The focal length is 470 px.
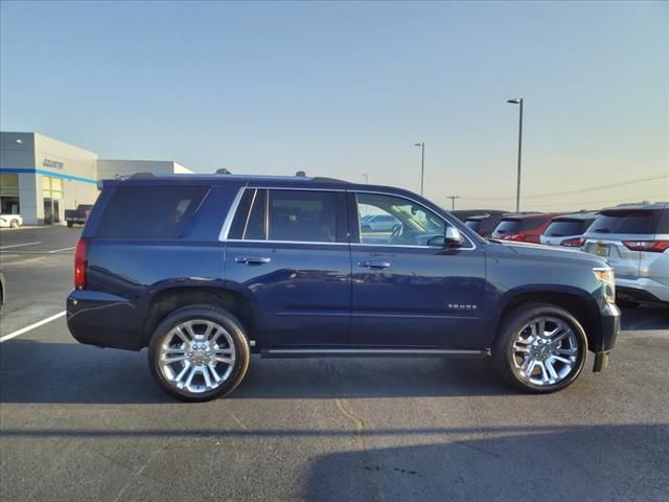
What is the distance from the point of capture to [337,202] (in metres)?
4.39

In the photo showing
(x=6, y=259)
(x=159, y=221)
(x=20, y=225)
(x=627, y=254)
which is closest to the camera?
(x=159, y=221)

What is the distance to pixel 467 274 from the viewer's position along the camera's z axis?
168 inches

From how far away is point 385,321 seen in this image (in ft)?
13.9

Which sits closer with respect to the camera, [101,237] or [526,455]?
[526,455]

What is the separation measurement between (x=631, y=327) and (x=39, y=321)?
876 cm

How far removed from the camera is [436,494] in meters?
2.82

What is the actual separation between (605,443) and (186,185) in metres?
4.00

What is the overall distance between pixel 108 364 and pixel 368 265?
3107 millimetres

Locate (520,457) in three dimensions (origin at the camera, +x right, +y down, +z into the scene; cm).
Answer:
(127, 142, 323)

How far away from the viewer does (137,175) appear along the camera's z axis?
451cm

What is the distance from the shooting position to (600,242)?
7.20m

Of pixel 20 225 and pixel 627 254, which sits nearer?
pixel 627 254

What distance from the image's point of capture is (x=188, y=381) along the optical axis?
4160 millimetres

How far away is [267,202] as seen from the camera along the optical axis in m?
4.35

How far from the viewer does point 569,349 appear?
441cm

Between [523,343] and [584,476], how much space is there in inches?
58.8

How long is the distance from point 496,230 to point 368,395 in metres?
8.57

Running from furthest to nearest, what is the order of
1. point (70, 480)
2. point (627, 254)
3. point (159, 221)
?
point (627, 254) > point (159, 221) > point (70, 480)

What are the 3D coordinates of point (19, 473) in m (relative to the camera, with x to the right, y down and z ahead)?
(-2.03, 1.43, 3.04)

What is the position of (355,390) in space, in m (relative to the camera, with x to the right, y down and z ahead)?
(0.20, 1.32, 4.44)

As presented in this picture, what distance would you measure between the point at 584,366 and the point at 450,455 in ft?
8.81

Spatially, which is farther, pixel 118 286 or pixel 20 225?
pixel 20 225
